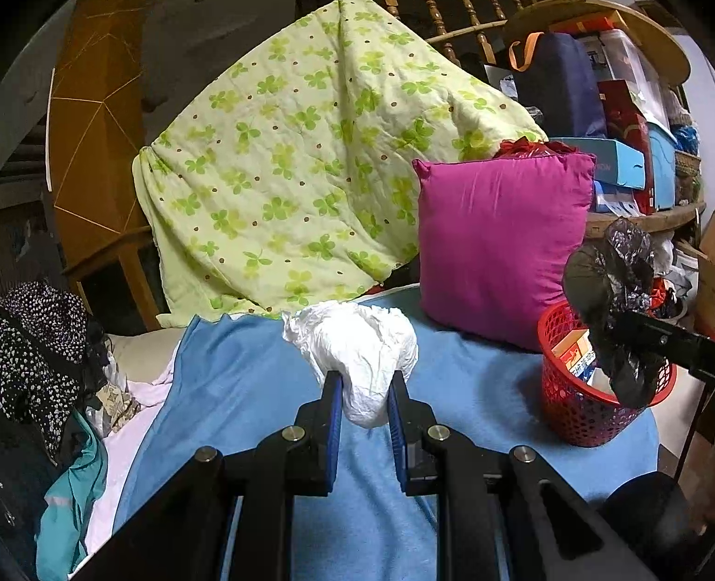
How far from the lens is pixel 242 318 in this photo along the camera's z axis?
757 millimetres

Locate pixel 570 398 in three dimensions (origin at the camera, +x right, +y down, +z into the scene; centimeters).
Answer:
(26.3, 12.9, 26.0)

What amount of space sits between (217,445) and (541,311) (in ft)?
2.029

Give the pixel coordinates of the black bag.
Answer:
(611,312)

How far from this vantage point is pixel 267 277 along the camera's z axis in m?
0.949

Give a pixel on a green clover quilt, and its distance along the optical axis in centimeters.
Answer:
(305, 164), 101.4 centimeters

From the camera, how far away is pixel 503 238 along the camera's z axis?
437 millimetres

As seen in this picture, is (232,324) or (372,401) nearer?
(372,401)

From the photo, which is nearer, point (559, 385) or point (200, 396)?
point (559, 385)

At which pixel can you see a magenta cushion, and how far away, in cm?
(500, 247), 44.3 cm

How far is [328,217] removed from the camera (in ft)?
3.470

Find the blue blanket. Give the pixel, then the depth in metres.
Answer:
[249, 377], 0.604 metres

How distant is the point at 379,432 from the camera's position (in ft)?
1.278

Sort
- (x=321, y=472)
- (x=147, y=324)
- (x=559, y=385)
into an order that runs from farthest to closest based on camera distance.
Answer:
(x=147, y=324)
(x=559, y=385)
(x=321, y=472)

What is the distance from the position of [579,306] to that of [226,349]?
74.5 cm

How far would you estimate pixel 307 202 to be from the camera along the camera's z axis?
1.047 meters

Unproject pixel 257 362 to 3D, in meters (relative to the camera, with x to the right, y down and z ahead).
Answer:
(-0.249, 0.176, 0.662)

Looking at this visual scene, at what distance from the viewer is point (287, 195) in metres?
1.030

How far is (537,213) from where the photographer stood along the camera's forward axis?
383 mm

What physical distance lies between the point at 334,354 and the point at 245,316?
721mm

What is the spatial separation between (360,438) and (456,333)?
1.030ft
